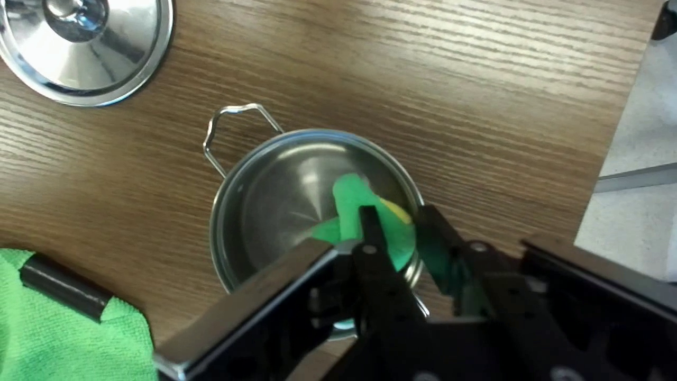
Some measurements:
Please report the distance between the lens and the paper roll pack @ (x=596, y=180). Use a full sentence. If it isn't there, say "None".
None
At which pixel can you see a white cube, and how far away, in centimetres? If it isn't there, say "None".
None
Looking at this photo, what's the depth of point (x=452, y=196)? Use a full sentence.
The camera's distance to point (x=452, y=196) comes out to 20 cm.
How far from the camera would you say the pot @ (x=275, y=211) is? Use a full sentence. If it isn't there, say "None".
The pot @ (x=275, y=211) sits 20 cm from the camera.
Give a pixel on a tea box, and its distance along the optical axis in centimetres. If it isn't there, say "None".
None
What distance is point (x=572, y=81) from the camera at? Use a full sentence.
From where the picture was taken, point (x=572, y=81) is about 19 cm away.
